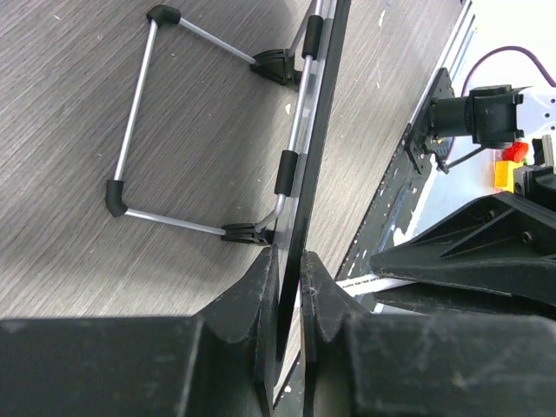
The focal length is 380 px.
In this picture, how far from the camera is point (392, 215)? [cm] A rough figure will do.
55 cm.
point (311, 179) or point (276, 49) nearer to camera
Point (311, 179).
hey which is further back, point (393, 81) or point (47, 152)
Point (393, 81).
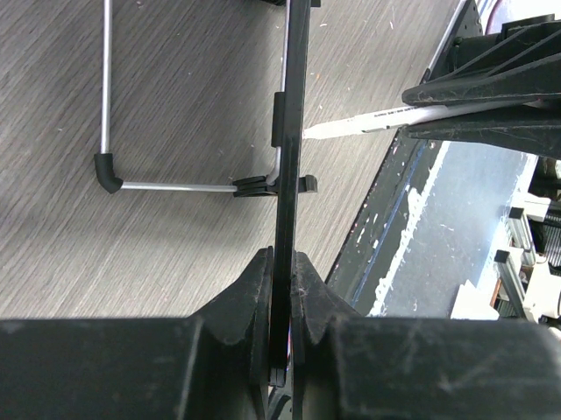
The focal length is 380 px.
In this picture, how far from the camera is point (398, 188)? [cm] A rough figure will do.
50 cm.
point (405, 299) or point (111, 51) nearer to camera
Point (111, 51).
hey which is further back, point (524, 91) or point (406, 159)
Point (406, 159).
